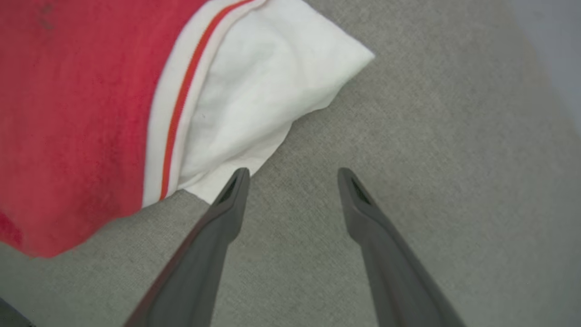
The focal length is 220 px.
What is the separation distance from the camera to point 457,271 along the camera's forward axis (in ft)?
0.61

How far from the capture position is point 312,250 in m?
0.16

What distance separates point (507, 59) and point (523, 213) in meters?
0.14

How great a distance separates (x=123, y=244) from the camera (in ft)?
0.48

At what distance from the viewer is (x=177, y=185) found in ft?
0.45

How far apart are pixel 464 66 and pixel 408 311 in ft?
0.63

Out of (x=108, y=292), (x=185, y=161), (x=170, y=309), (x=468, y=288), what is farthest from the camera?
(x=468, y=288)

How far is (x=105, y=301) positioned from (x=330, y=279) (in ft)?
0.56

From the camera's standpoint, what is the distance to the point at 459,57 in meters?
0.17

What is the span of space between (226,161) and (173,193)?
0.04 meters

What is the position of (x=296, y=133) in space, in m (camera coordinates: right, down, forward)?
(0.004, -0.019, 0.149)

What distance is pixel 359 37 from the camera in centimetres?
15.0

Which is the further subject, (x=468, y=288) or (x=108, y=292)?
(x=468, y=288)

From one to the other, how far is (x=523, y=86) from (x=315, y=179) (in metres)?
0.20

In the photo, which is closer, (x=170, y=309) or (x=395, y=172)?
(x=170, y=309)

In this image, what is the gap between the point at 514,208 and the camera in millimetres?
190

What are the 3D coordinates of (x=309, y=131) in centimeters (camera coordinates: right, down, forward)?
(1.3, -2.1, 15.0)

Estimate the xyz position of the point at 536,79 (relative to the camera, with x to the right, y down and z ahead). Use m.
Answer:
(0.220, -0.074, 0.185)

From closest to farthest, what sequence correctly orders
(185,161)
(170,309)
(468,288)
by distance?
1. (170,309)
2. (185,161)
3. (468,288)

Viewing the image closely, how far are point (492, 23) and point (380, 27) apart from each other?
108 millimetres

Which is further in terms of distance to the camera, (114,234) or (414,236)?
(414,236)

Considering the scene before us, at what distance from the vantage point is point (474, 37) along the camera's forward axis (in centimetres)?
16.8

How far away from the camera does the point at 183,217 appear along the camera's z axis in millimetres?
148
